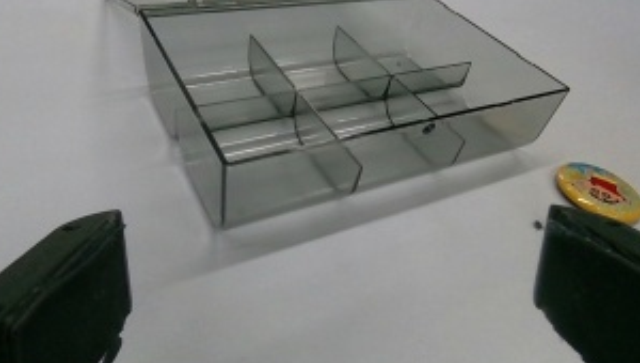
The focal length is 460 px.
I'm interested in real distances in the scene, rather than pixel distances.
Input: Any idea how far the spot at pixel (389, 267) is from the spot at pixel (41, 124)?
Output: My estimate is 18.1cm.
Input: depth check: the spot at pixel (225, 349) vs the badge, which is farther
Answer "not visible" if you can't see it.
Output: The badge, I'd say.
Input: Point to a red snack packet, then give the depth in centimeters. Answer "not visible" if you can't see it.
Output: not visible
Input: Any box in view? Return a boolean.
Output: True
